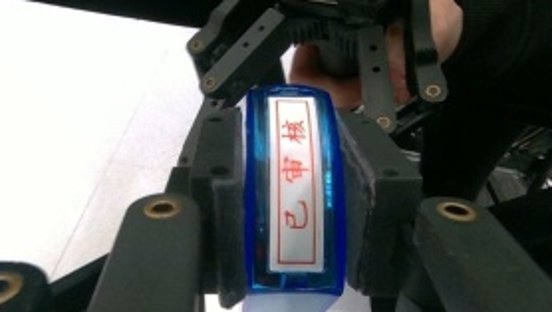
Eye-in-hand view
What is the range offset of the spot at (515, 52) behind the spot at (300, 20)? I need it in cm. 9.8 centimeters
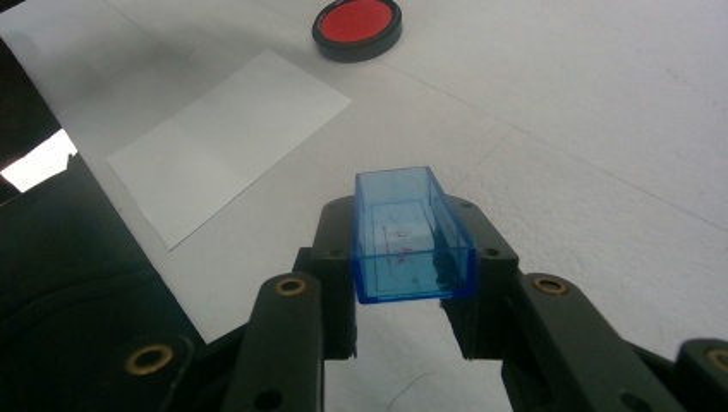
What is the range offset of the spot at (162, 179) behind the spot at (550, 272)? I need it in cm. 7.7 centimeters
